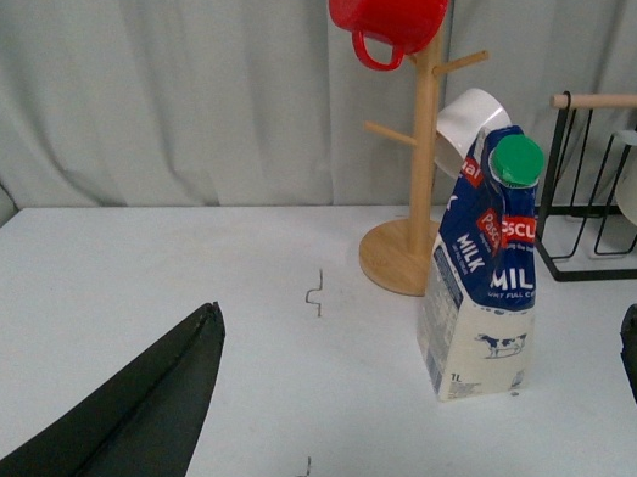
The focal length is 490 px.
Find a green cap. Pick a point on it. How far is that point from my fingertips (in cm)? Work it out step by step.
Where the fingertips would meet: pixel (411, 308), depth ~ 10.2 cm
Green cap: pixel (517, 156), depth ~ 28.0 cm
Forward = object depth - fingertip depth = 28.0 - 10.2 = 17.8 cm
Right of the fingertips ~ 7.6 cm
Down from the fingertips ~ -5.0 cm
Distance = sqrt(forward**2 + right**2 + down**2) = sqrt(17.8**2 + 7.6**2 + (-5.0)**2) = 20.0 cm
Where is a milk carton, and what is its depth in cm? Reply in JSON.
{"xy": [475, 325], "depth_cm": 31.7}
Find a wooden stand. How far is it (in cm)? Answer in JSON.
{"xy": [395, 252], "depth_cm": 51.3}
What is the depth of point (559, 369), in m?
0.400
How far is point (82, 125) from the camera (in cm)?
54.0
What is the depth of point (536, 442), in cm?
34.4
